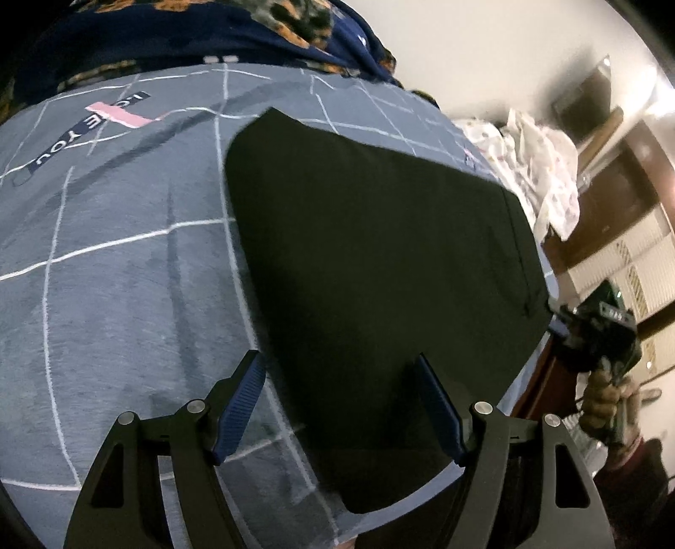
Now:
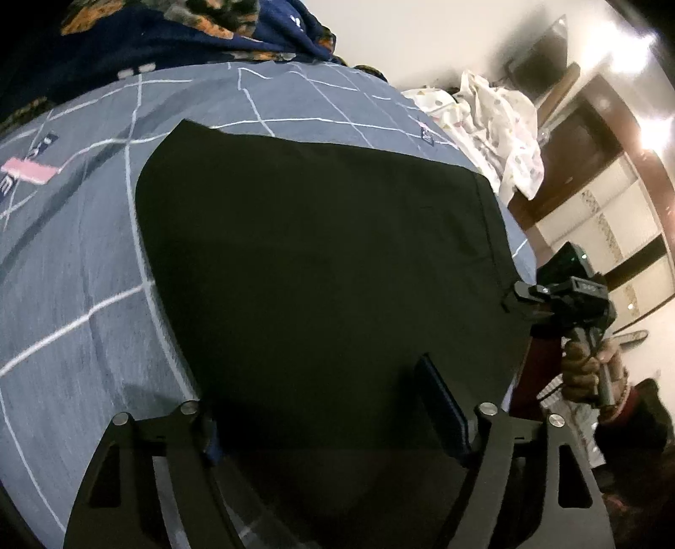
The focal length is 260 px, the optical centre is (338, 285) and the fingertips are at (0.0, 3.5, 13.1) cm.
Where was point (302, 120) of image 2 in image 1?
[363, 128]
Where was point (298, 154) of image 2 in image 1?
[358, 153]
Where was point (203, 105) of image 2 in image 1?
[281, 101]
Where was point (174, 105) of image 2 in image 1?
[259, 95]
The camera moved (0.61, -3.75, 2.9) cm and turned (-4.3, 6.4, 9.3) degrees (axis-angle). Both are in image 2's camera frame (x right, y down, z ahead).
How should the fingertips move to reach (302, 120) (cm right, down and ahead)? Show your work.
Same point in image 1: (363, 128)
Lens distortion: noticeable, but triangulation still works here
Without the rotation = (363, 128) rotated by (4.3, -6.4, -9.3) degrees = (306, 100)
Disparity in y = 100 - 120 = -20 px
Pixels from centre = 100 - 285 = -185 px
Depth = (focal length × move down - pixels from centre × move ahead) / disparity = (260 × (-3.75) - (-185) × 2.9) / (-20) = (-975 - (-536.5)) / (-20) = -438.5 / (-20) = 21.9 cm
Right of the camera ≈ -3.5 cm
Down from the camera ≈ -16.5 cm
From the fingertips = (right, down, depth) - fingertips = (-3.5, -16.5, 21.9) - (0.0, 3.5, 13.1) = (-3.5, -20.0, 8.8) cm
Between the fingers? no
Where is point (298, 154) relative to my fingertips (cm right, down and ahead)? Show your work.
Same point in image 1: (358, 153)
Lens distortion: too large to triangulate
Depth ≈ 15.7 cm
Right of the camera ≈ -2.7 cm
Down from the camera ≈ -8.8 cm
From the fingertips = (right, down, depth) - fingertips = (-2.7, -8.8, 15.7) - (0.0, 3.5, 13.1) = (-2.7, -12.3, 2.6) cm
Between the fingers? no
